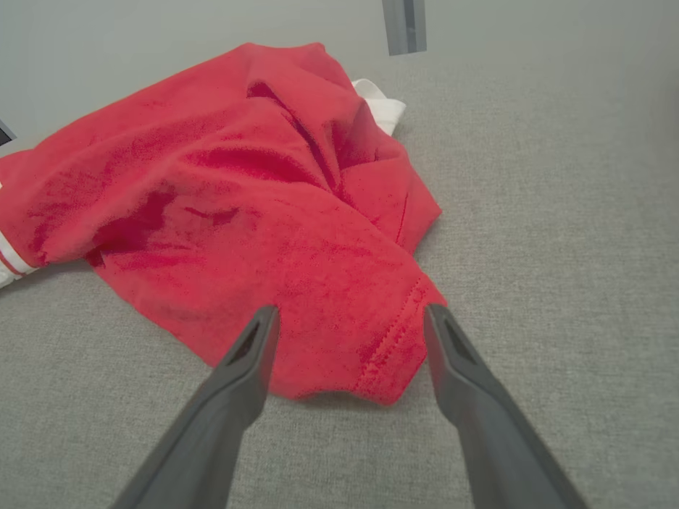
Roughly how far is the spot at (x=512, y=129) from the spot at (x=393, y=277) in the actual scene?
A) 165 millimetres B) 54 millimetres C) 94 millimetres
A
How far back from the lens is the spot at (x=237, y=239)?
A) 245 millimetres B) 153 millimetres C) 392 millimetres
B
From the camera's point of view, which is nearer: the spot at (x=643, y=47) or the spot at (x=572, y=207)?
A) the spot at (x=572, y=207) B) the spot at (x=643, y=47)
A
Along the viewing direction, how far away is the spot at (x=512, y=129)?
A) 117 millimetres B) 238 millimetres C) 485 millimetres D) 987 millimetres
B
